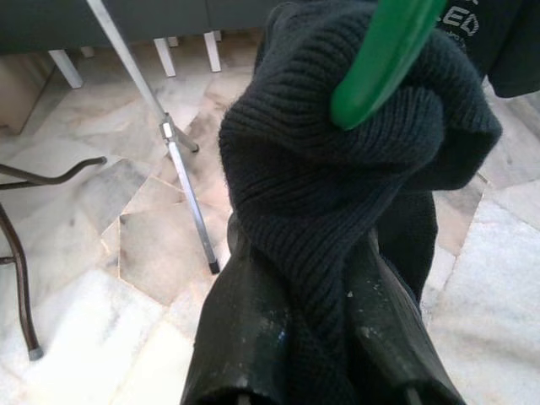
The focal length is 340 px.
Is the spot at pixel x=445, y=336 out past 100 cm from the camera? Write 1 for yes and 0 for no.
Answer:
0
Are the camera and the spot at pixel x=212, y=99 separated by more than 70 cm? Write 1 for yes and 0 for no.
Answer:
1
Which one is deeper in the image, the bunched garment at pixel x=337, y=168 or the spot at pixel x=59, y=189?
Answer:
spot at pixel x=59, y=189
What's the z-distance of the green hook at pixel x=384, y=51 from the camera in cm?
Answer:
6.5
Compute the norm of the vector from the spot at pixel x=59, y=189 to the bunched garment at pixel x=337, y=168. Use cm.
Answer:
122.3
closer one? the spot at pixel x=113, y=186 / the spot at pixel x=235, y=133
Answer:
spot at pixel x=235, y=133
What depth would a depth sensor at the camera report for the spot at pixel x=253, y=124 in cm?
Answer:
6.1
